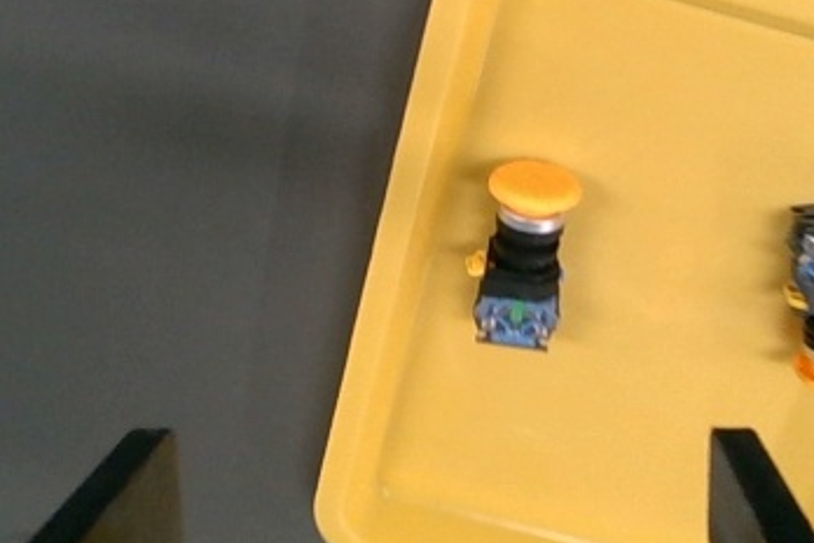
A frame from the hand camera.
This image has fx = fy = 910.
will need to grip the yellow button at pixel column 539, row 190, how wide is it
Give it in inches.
The yellow button at pixel column 539, row 190 is approximately 1.5in in width.
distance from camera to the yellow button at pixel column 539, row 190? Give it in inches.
The z-distance from the camera to the yellow button at pixel column 539, row 190 is 14.6in.
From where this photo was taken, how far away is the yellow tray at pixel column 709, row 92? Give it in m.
The yellow tray at pixel column 709, row 92 appears at a camera distance of 0.381m.
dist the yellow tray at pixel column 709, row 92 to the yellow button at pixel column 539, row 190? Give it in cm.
The vector from the yellow tray at pixel column 709, row 92 to the yellow button at pixel column 539, row 190 has a length of 8.4cm.
